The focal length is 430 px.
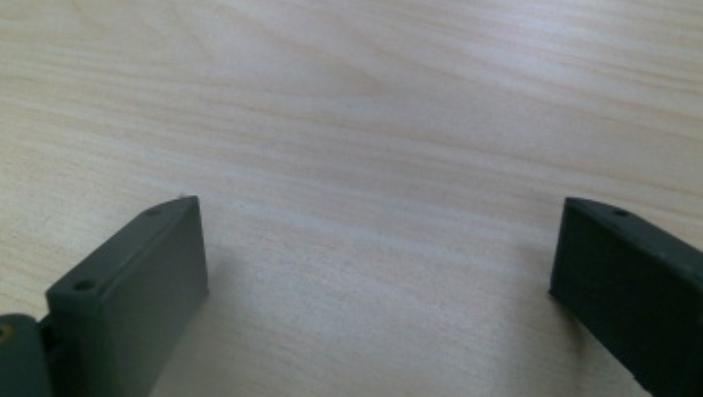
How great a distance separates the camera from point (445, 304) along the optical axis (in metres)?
0.101

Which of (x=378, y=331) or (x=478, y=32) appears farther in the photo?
(x=478, y=32)

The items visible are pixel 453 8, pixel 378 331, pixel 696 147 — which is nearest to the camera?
pixel 378 331

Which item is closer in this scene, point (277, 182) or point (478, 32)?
point (277, 182)

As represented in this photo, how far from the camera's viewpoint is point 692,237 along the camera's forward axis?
0.361 ft

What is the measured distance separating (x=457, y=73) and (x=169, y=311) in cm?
10.6

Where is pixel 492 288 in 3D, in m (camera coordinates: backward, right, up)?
(-0.103, 0.034, -0.022)

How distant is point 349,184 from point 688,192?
0.299 ft

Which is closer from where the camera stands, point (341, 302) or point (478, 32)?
point (341, 302)

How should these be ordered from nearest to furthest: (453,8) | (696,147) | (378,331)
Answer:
(378,331) < (696,147) < (453,8)

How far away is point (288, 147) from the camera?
119 millimetres

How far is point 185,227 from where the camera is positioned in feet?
0.263

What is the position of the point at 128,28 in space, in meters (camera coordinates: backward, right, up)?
(-0.139, -0.075, 0.057)

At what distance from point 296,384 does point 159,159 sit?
7.0 centimetres

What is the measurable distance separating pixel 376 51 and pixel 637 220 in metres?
0.089

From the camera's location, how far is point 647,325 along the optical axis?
2.71 inches

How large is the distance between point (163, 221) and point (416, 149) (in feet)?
0.233

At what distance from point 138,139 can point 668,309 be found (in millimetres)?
126

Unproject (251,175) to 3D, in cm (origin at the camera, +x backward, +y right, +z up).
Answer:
(-11.5, -2.7, 0.6)

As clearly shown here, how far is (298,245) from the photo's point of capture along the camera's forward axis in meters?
0.107

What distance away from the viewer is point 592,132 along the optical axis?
12.4cm

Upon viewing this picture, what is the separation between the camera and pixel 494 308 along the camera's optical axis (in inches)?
3.98

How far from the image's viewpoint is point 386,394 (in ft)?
0.302
